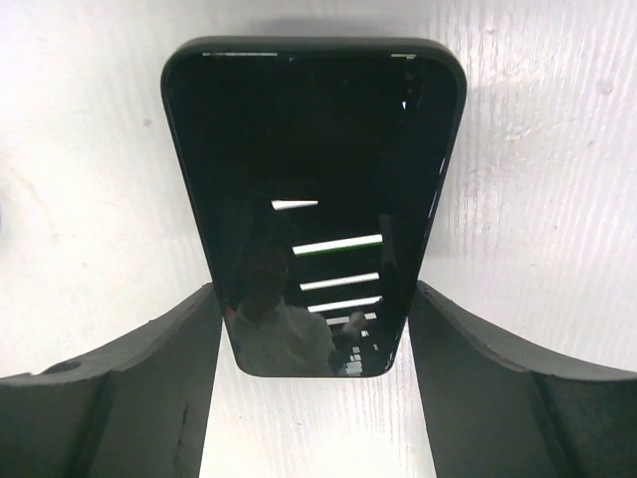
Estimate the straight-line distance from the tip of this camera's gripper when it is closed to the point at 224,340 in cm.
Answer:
7.6

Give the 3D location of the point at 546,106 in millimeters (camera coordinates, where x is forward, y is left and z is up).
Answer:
(130, -77, 47)

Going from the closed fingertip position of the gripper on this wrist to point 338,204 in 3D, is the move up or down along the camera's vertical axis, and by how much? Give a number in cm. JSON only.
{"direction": "up", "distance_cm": 2.9}

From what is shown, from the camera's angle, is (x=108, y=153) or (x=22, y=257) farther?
(x=22, y=257)

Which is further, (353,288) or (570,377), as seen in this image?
(353,288)

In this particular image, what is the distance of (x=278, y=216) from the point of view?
112mm

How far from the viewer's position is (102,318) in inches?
8.03

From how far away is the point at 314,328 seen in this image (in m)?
0.145

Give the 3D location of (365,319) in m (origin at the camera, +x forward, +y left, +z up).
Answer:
(0.142, -0.017, -0.027)

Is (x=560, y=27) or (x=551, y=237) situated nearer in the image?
(x=560, y=27)

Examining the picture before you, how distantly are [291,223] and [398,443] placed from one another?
0.168 m

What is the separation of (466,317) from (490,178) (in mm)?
64

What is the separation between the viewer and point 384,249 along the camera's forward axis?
12.0 centimetres

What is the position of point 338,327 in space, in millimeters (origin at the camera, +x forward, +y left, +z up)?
(145, -7, -31)

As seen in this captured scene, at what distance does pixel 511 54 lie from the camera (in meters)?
0.124

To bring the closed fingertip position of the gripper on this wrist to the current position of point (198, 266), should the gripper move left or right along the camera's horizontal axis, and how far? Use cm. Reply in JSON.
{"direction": "left", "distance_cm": 5.5}

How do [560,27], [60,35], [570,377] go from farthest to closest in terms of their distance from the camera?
1. [60,35]
2. [560,27]
3. [570,377]

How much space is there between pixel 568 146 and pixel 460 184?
0.124 feet

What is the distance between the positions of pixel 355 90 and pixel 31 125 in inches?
5.73

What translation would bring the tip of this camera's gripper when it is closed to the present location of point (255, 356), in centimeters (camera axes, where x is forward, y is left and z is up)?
(0.9, 2.5, -2.8)

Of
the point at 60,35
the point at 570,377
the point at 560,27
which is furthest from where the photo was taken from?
the point at 60,35

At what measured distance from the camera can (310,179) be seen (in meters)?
0.104

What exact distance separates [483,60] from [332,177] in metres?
0.069

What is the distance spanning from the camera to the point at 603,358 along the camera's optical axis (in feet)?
0.573

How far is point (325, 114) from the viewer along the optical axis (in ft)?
0.301

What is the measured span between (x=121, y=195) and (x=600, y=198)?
0.628 ft

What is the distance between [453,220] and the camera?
0.153 metres
